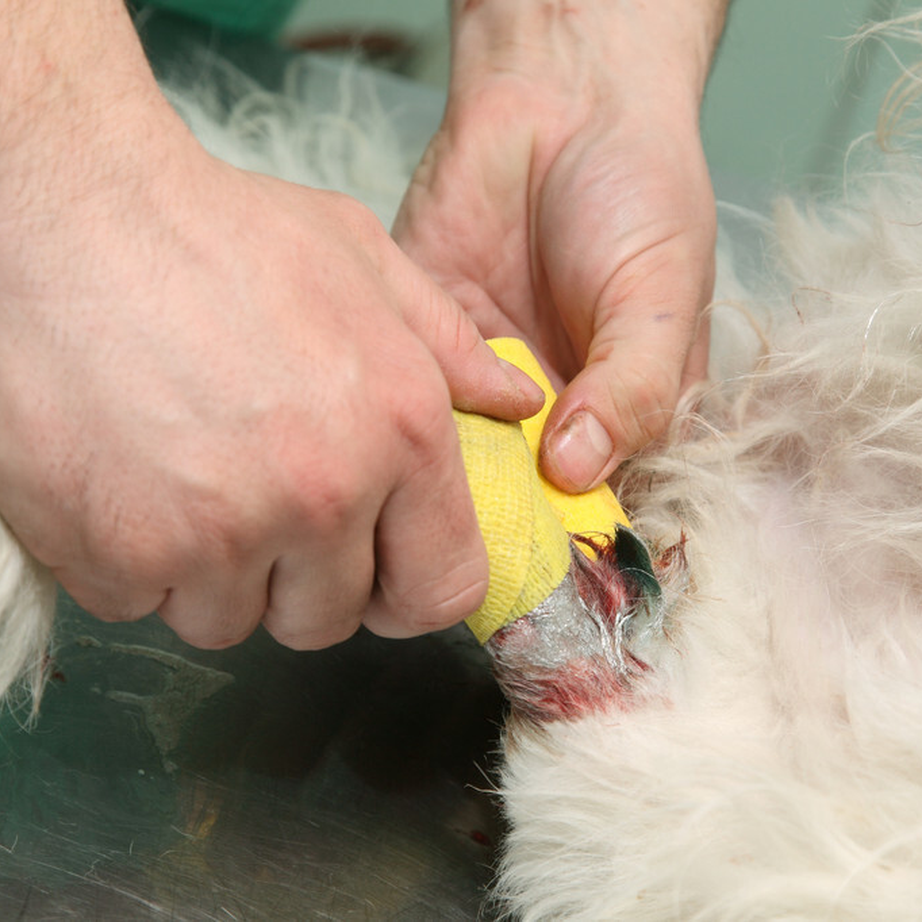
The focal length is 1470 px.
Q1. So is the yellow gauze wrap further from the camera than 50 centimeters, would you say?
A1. No.

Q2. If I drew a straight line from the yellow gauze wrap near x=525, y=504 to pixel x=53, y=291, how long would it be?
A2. 9.5 centimeters.

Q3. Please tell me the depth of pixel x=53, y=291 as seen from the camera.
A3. 24.5 centimeters.

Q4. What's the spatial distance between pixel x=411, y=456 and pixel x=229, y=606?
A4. 4.5 centimeters.

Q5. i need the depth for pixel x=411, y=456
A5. 26.0 centimeters.

